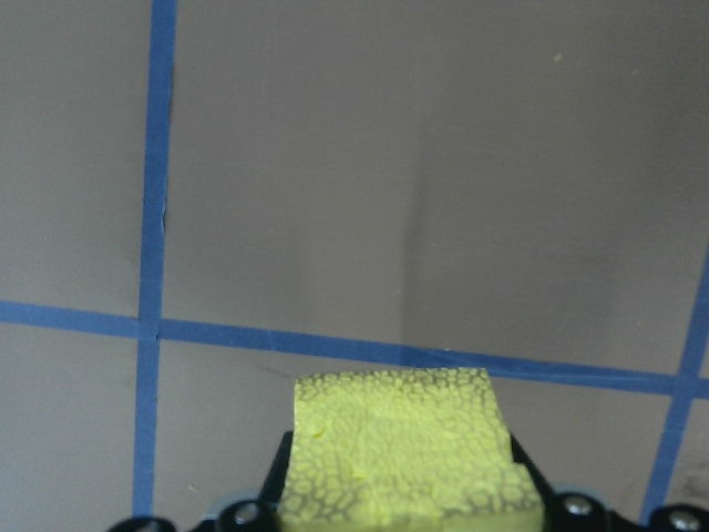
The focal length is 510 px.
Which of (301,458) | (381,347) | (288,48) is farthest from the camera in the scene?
(381,347)

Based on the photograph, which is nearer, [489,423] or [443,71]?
[489,423]

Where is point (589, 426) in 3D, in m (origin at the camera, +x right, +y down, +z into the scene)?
(0.107, 0.074, 0.236)

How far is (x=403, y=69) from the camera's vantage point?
0.207 metres

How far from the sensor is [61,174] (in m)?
0.220

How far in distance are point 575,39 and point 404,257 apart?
110 millimetres

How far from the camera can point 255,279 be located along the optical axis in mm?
227

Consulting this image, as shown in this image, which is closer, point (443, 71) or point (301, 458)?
point (301, 458)

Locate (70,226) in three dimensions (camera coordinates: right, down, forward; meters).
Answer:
(-0.127, -0.017, 0.225)

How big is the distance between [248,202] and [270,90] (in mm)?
47

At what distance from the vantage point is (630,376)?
0.231 m

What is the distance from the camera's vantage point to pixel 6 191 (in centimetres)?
22.2

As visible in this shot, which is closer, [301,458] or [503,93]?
[301,458]

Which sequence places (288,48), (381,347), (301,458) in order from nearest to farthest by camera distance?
1. (301,458)
2. (288,48)
3. (381,347)

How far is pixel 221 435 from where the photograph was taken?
243mm

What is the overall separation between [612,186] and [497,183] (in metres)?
0.047

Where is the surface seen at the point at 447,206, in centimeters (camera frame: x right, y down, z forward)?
(3.7, -2.5, 21.8)

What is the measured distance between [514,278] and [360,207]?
2.91 inches

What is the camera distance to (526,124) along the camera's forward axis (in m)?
0.210

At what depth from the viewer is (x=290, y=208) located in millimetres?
220

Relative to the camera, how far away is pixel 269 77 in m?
0.209

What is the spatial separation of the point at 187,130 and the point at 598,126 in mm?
170

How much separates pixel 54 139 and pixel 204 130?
2.55 inches
